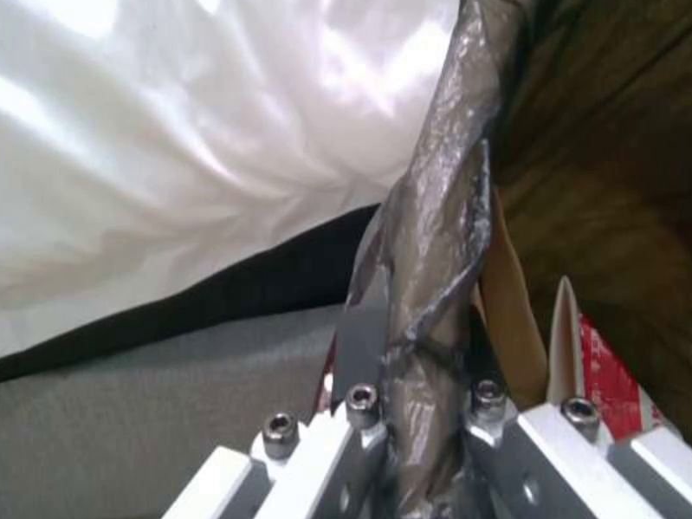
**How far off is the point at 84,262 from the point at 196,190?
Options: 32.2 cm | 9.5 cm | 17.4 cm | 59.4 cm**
9.5 cm

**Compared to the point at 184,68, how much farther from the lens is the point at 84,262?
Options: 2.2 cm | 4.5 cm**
4.5 cm

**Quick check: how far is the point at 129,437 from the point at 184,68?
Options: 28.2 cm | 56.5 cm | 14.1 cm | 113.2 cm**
28.2 cm

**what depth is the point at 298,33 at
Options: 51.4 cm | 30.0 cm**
30.0 cm

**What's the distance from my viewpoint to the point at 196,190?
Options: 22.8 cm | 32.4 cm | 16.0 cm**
32.4 cm

